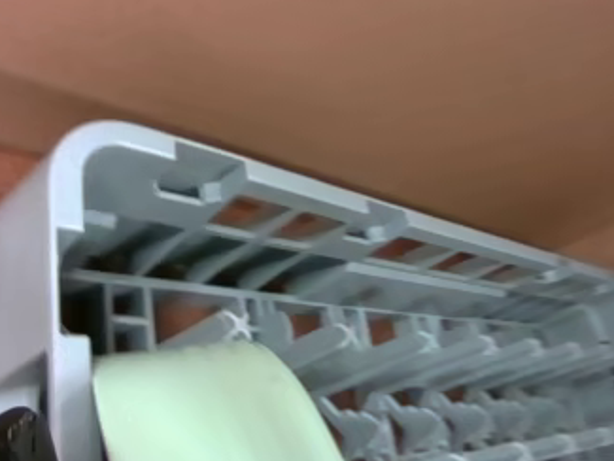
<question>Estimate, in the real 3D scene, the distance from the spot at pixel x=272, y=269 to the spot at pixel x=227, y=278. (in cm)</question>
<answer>The vector from the spot at pixel x=272, y=269 to the spot at pixel x=227, y=278 has a length of 2.2 centimeters.</answer>
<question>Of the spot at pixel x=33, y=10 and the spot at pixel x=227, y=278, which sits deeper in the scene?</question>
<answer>As for the spot at pixel x=33, y=10 and the spot at pixel x=227, y=278, the farther away is the spot at pixel x=227, y=278.</answer>
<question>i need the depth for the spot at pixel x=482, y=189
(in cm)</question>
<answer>The spot at pixel x=482, y=189 has a depth from the camera of 42.1 centimeters.</answer>
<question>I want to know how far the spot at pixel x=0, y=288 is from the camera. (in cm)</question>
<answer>The camera is separated from the spot at pixel x=0, y=288 by 17.7 centimeters.</answer>
